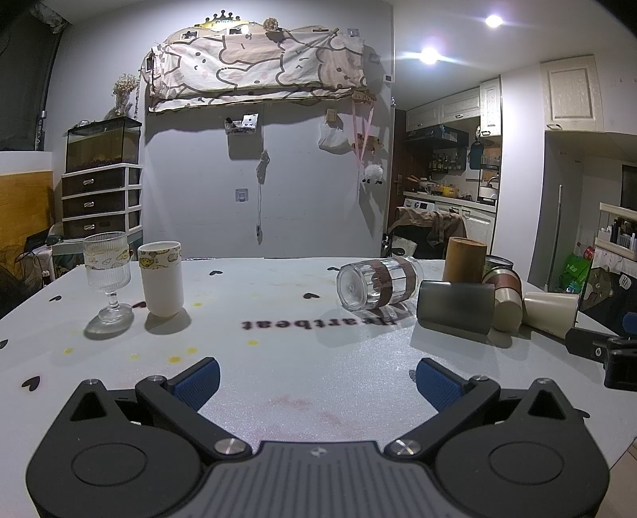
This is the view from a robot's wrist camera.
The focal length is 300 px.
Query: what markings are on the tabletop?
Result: It has dark heart shapes, small yellow spots and some dark printed lettering.
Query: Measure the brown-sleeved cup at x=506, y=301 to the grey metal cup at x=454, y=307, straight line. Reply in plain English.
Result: It comes to 8.9 cm.
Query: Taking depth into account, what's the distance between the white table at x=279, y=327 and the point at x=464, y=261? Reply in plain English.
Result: It's about 29.7 cm.
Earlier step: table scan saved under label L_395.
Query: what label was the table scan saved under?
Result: It was saved under L_395.
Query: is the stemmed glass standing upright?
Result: Yes, it's standing on its foot on the left side of the table.
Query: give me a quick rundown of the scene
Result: A white table holds a stemmed glass and a pale cup on the left, with a group of cups and cylinders on the right, some lying on their sides. The black gripper with blue pads is in the foreground. Behind are a grey wall with a covered wall unit, a drawer stack with a glass tank on top, and a kitchen.
